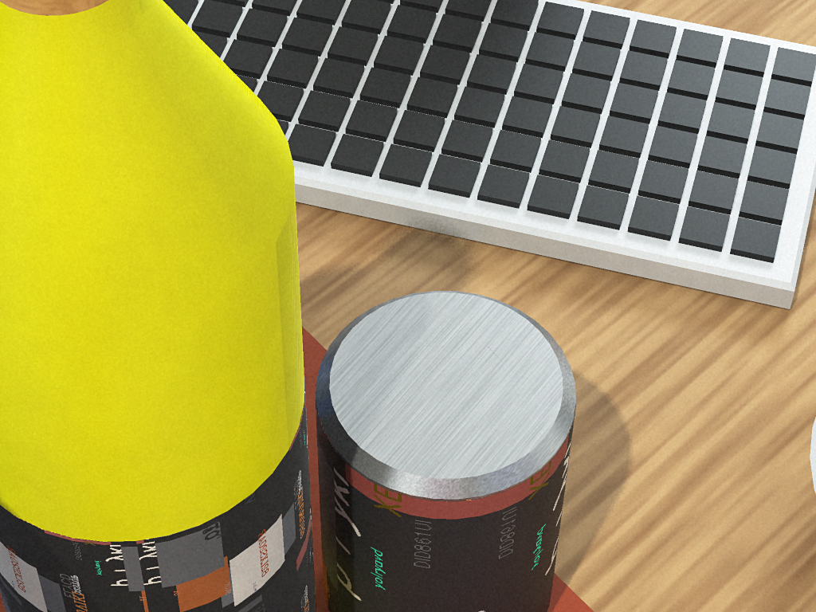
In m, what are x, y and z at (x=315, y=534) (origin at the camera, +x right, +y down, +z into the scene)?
(-0.031, 0.076, 0.646)

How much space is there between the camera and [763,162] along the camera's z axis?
73.4cm

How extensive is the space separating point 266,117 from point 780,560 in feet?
0.952

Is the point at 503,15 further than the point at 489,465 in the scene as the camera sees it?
Yes

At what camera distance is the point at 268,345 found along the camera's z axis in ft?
1.440

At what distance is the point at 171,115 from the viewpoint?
0.393 metres

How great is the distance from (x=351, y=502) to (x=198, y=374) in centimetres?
13.7

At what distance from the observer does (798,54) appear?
77.2 centimetres

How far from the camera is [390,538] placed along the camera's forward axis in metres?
0.550

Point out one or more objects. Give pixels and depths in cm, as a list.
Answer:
- keyboard (543, 128): 74.4 cm

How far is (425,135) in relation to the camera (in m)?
0.742

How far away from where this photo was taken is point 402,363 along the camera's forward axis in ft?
1.815

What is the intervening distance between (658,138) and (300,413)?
0.301 meters

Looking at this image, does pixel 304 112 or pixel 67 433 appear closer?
pixel 67 433

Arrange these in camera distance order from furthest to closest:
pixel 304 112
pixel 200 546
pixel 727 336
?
pixel 304 112 → pixel 727 336 → pixel 200 546

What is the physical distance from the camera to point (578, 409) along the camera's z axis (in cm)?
68.1

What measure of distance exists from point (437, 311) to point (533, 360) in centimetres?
3.2

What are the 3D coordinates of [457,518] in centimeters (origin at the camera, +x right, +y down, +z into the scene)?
(1.4, 5.8, 53.6)
